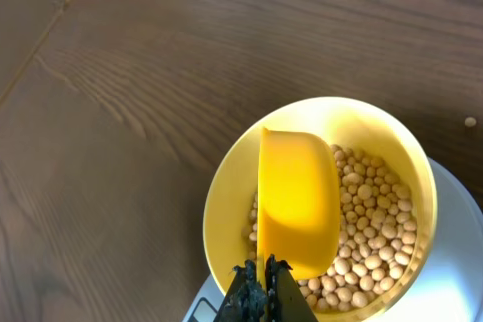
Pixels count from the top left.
Prompt: Do the fingers need to come up or go down in the wrist cam's view to aim at the small yellow scoop?
A. down
B. up
Response: B. up

Prompt: Do the fingers need to come up or go down in the wrist cam's view to aim at the pale-yellow bowl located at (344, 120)?
A. down
B. up
Response: B. up

Prompt: Before grasping the pale-yellow bowl, should you move the gripper right?
A. Yes
B. No
Response: A. Yes

Prompt: Need depth of the small yellow scoop from the camera.
A. 2.2 in
B. 4.4 in
C. 0.5 in
D. 1.1 in
Response: B. 4.4 in

